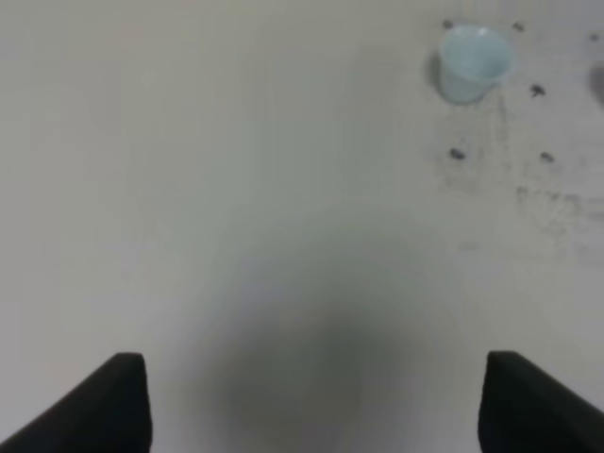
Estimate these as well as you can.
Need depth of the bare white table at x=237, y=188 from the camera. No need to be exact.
~40 centimeters.
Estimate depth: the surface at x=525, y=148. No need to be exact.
~45 centimeters.
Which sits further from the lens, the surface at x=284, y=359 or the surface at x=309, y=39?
The surface at x=309, y=39.
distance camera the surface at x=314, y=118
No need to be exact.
~44 centimeters.
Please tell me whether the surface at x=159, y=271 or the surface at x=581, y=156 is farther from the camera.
The surface at x=581, y=156.
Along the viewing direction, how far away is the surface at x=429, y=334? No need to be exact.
~36 centimeters.
